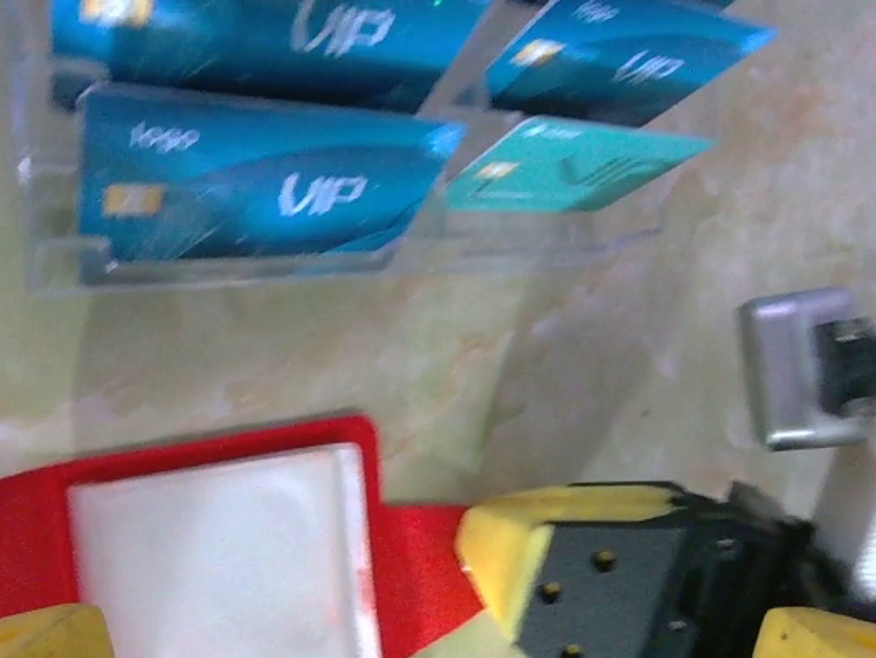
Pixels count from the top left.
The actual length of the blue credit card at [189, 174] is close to 0.084 m.
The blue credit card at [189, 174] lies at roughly 0.137 m from the camera.
